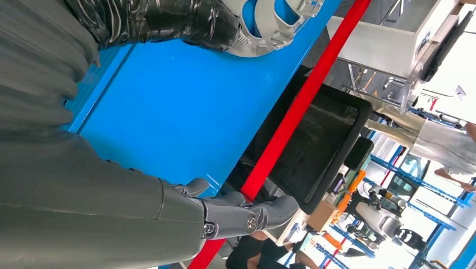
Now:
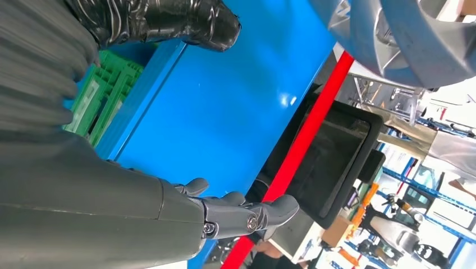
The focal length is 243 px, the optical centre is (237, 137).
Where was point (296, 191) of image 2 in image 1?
[283, 176]
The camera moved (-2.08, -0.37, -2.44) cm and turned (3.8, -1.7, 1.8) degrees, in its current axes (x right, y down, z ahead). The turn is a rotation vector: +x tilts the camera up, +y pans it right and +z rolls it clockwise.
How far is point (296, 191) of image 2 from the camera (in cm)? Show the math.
In image 1: (283, 176)
Lens distortion: small
Corrected for the turn = (283, 176) rotated by (-3.8, 1.7, -1.8) degrees = (293, 191)
Parallax in x = 293 - 296 = -3 px, too small to triangulate
Depth by eye: about 79.9 cm
